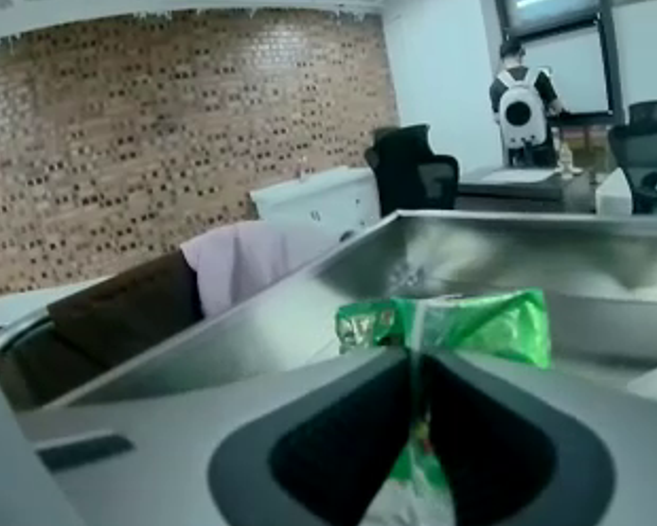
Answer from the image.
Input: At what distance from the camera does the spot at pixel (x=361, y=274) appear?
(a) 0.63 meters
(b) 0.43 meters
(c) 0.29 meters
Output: (c) 0.29 meters
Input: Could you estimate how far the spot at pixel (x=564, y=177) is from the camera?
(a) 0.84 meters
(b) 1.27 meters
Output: (b) 1.27 meters
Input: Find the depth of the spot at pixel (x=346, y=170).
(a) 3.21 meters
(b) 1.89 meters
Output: (a) 3.21 meters
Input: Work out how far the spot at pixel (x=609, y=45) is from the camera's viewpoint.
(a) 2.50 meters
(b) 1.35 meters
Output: (b) 1.35 meters
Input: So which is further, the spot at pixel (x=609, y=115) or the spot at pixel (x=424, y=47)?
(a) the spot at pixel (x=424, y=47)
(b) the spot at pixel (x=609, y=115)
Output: (a) the spot at pixel (x=424, y=47)
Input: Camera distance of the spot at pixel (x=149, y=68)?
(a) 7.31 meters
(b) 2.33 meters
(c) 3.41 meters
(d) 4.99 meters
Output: (b) 2.33 meters
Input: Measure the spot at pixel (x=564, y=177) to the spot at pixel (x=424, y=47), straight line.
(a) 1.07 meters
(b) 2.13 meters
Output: (b) 2.13 meters
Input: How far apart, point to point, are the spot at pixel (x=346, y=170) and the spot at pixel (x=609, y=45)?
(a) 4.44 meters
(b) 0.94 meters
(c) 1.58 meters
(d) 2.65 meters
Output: (d) 2.65 meters
